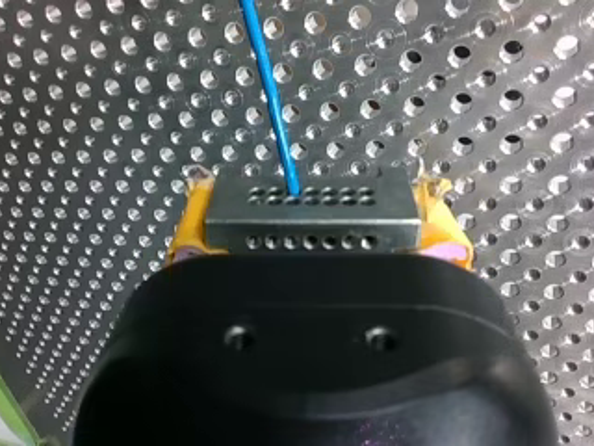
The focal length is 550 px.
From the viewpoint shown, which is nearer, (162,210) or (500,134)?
(500,134)

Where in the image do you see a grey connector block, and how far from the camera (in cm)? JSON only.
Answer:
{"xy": [310, 231], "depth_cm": 11.1}

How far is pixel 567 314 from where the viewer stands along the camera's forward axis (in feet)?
0.923

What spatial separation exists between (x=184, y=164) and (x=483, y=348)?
0.856ft

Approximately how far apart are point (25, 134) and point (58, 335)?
0.625 ft

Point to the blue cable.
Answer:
(270, 95)

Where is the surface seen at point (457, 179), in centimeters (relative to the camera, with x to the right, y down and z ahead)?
(7.5, -2.0, 26.2)

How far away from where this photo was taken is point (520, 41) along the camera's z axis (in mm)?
221

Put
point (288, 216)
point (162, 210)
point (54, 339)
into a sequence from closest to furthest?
point (288, 216), point (162, 210), point (54, 339)

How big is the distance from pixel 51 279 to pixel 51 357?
0.101 metres

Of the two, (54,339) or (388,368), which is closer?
(388,368)

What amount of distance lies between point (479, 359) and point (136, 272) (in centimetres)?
33.9

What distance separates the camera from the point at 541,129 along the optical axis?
237 mm

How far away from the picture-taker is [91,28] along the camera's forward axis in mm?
286

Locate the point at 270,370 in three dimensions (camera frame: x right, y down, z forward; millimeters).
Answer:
(-3, 18, 68)

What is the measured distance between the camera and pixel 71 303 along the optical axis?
427 millimetres

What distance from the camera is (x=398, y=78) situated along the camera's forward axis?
246 mm

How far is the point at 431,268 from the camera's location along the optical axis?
87 mm

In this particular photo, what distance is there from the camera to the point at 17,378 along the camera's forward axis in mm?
528
